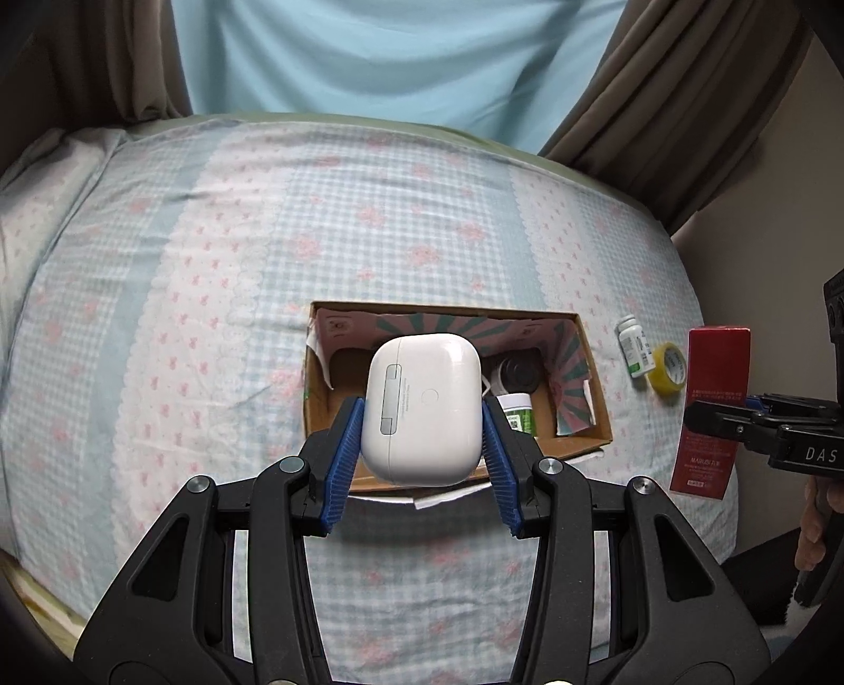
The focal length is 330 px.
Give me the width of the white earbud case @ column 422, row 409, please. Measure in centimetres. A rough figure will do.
4 centimetres.
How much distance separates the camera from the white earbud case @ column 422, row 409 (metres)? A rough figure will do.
0.10 metres.
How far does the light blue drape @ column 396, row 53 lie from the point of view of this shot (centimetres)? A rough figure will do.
64 centimetres.
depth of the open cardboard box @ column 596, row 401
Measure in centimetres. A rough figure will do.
34 centimetres.
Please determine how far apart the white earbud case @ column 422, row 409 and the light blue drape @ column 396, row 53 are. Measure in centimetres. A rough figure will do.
93 centimetres.
